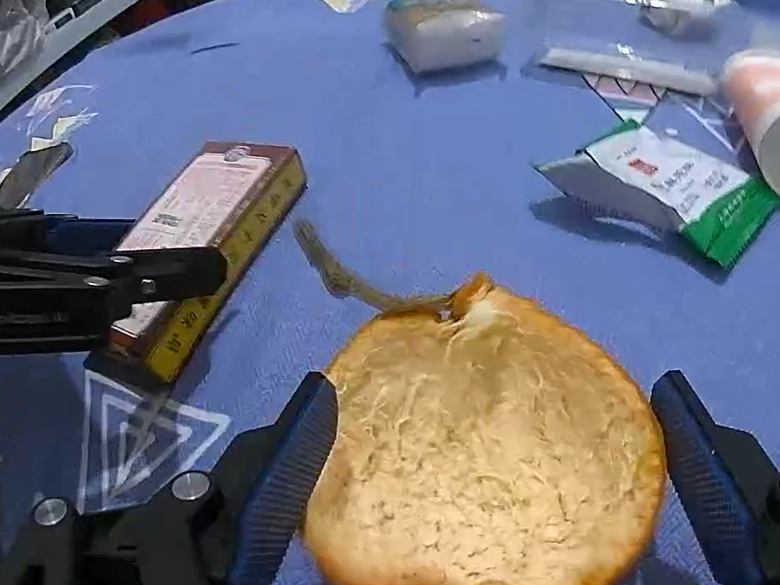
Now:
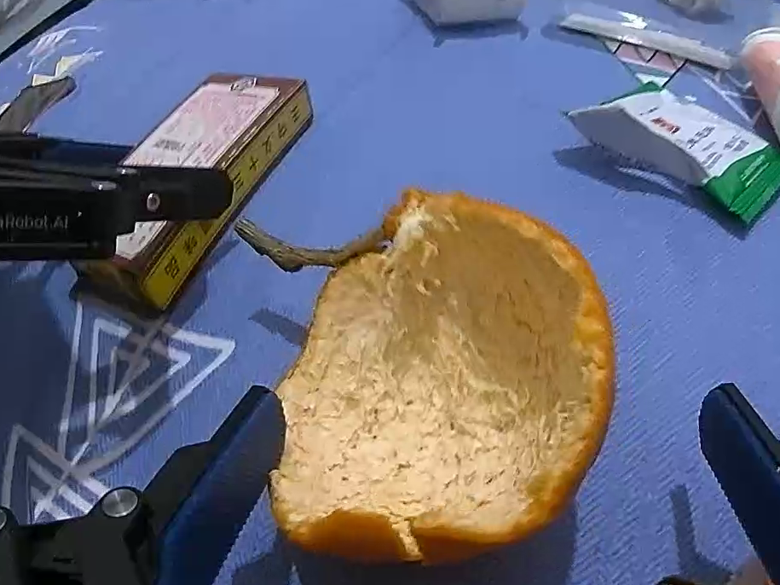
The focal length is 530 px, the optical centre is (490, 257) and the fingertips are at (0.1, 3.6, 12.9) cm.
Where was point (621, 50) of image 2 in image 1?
[601, 84]
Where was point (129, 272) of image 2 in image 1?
[132, 350]
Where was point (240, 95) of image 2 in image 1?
[234, 165]
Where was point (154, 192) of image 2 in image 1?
[149, 277]
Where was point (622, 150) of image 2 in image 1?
[597, 201]
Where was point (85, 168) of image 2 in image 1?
[81, 259]
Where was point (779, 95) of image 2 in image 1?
[759, 124]
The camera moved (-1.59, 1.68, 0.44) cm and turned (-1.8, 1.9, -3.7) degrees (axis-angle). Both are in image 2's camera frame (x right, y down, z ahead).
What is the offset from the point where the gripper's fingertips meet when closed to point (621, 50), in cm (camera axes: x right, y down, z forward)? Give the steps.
In image 1: (601, 84)
Lens distortion: too large to triangulate
Depth ≈ 30.5 cm
Right of the camera ≈ 8.2 cm
Down from the camera ≈ -12.9 cm
From the fingertips = (right, down, depth) - fingertips = (8.2, -12.9, 30.5) - (0.1, 3.6, 12.9) = (8.1, -16.5, 17.6) cm
Would the fingertips close on that exact spot? no
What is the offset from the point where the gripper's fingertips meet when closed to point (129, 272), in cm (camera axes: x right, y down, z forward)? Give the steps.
In image 1: (132, 350)
Lens distortion: too large to triangulate
Depth ≈ 15.0 cm
Right of the camera ≈ -12.4 cm
Down from the camera ≈ 0.5 cm
From the fingertips = (right, down, depth) - fingertips = (-12.4, 0.5, 15.0) - (0.1, 3.6, 12.9) = (-12.5, -3.1, 2.1) cm
Would the fingertips close on that exact spot? no
